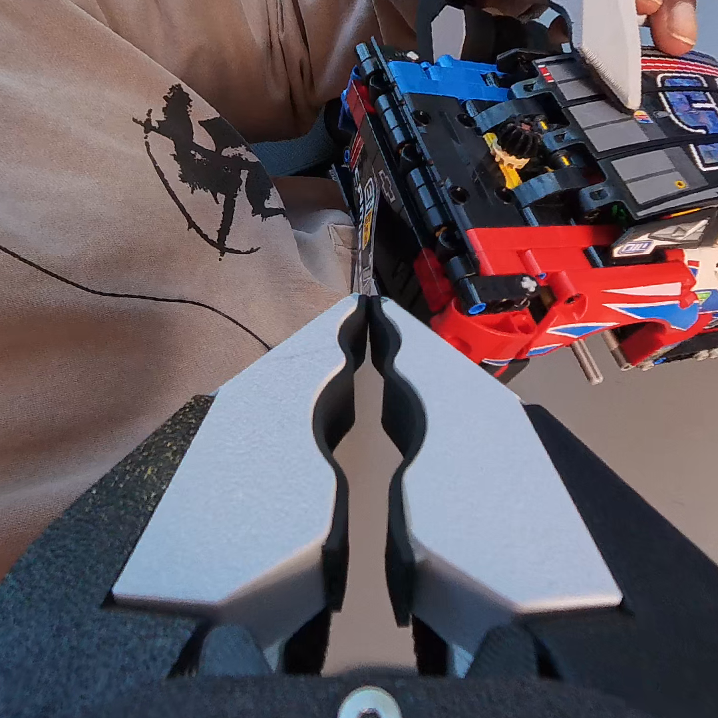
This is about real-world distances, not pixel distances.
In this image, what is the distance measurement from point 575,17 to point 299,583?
19.0cm

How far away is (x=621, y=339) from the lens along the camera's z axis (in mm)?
193

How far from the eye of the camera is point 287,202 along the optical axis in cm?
48.8

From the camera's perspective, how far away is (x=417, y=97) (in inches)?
6.46

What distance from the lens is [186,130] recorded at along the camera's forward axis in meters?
0.371

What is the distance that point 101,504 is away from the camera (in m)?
0.077

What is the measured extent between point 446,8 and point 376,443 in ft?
0.815

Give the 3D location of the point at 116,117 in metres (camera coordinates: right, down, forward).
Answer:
(-0.154, -0.153, 0.341)

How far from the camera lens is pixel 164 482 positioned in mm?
80

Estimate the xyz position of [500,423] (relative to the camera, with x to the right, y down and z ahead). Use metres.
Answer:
(0.024, 0.011, 0.090)

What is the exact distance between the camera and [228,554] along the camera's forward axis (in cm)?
7.0

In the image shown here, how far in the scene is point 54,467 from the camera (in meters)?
0.284

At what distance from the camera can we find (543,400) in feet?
1.043

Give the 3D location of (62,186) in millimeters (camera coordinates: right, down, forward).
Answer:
(-167, -97, 305)
